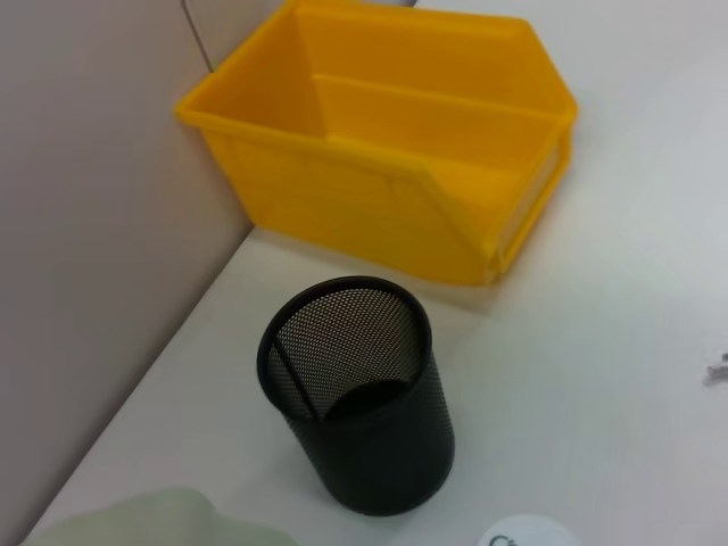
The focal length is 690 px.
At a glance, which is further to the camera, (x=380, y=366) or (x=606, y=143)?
(x=606, y=143)

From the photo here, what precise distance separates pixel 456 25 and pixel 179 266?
0.25m

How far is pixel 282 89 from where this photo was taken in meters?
0.52

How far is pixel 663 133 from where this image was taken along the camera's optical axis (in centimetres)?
51.2

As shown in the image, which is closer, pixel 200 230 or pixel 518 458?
pixel 518 458

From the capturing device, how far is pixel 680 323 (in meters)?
0.41

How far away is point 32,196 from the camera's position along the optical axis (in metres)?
0.38

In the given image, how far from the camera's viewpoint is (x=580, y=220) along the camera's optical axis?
1.563ft

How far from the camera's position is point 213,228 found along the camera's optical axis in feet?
1.67

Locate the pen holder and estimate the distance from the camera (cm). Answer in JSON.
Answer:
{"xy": [362, 398], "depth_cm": 41.5}

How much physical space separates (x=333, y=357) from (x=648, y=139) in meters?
0.30

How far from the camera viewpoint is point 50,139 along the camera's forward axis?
1.236ft

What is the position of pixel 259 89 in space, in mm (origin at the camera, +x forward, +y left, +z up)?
(499, 69, 134)

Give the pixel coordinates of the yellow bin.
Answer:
(387,148)

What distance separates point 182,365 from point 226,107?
17.9cm

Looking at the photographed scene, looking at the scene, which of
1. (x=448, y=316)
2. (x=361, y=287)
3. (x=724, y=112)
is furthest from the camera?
(x=724, y=112)

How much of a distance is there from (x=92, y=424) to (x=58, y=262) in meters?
0.12

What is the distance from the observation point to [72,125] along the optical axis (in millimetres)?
387

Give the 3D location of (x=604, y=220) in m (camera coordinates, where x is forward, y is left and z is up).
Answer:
(0.472, -0.168, 0.038)
